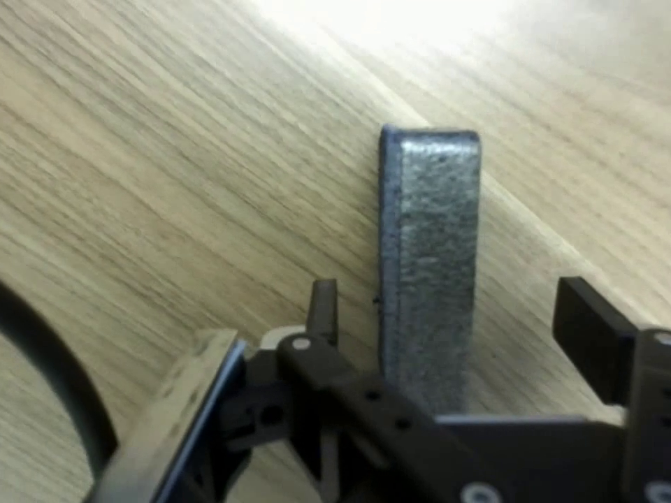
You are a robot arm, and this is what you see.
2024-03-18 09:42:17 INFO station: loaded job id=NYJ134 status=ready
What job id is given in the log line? NYJ134
camera to the surface at (431,212) distance pls
Give it in cm. Digits only. 16.7
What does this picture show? It shows a black gripper open around a grey rectangular block on a wood-grain surface.
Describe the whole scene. A grey, metallic-looking bar with rounded edges lies on a light wood-grain surface. Black gripper parts with visible screws reach in from the bottom and right, and a dark cable curves in at the left. Bright light reflects off the surface at the top.
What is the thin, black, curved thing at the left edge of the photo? It looks like a cable
Estimate, in the real 3D scene, the distance from the surface at (16,281) to the surface at (590,346). Give it in cm. Digits only. 22.6
depth from camera for the block at (435,258)
Give it in cm. Digits only. 17.0
What distance separates the surface at (431,212) from the block at (435,258), in cm? Digits only. 1.6
